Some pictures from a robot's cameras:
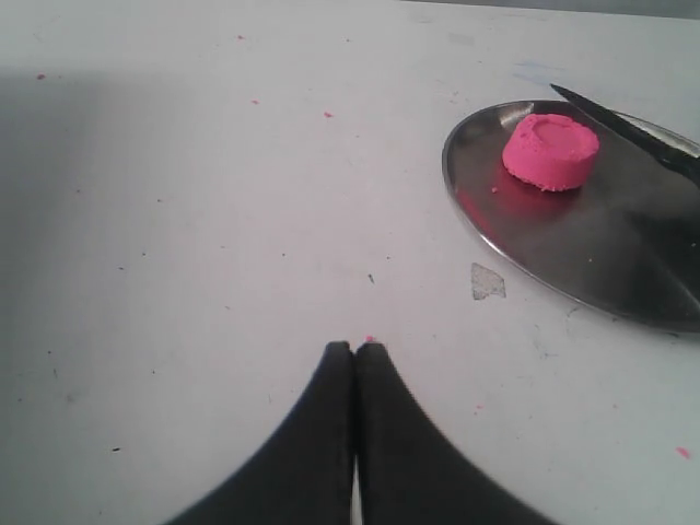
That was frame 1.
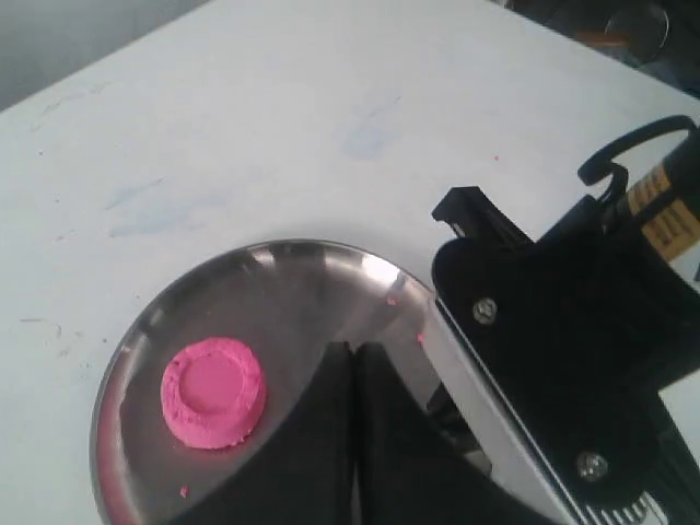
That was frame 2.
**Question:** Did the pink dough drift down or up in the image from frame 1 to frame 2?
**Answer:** down

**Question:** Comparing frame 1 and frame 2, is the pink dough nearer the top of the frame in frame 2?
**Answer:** no

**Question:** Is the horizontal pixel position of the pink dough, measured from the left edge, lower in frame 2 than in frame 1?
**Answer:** yes

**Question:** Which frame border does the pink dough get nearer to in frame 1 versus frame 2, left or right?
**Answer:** right

